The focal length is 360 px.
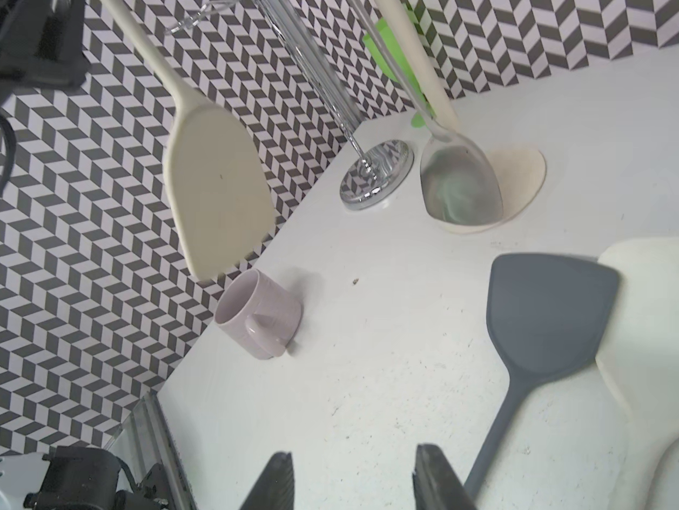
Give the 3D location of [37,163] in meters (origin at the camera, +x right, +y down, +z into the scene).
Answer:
(-0.481, -0.136, 0.556)

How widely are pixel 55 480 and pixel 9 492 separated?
0.115 feet

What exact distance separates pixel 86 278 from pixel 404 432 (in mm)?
589

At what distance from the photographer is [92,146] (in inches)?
23.50

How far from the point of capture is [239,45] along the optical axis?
2.362 feet

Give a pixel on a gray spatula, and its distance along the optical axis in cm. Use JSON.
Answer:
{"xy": [552, 304], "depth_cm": 28.6}

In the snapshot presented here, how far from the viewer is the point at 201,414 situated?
1.667 ft

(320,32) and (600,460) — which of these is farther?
(320,32)

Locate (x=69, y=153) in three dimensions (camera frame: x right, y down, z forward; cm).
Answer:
(-44.6, -15.6, 57.8)

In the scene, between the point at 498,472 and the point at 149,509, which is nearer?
the point at 498,472

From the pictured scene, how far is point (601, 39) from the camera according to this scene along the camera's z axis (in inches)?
18.17

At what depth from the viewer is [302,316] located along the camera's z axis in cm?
51.5

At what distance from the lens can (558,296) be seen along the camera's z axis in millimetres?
284

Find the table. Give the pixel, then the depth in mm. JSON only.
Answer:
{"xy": [347, 366], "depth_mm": 408}

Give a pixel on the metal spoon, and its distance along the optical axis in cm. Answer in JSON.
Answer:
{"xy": [456, 181], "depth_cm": 39.1}

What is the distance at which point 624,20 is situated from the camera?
43.6 centimetres

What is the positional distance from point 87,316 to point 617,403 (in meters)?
0.735

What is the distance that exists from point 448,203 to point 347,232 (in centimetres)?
20.0

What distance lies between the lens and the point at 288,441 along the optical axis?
390 mm

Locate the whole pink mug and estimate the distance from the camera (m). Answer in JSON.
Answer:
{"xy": [260, 319], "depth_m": 0.474}

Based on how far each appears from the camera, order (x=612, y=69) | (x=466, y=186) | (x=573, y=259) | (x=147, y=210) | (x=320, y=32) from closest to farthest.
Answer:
(x=573, y=259)
(x=466, y=186)
(x=612, y=69)
(x=147, y=210)
(x=320, y=32)
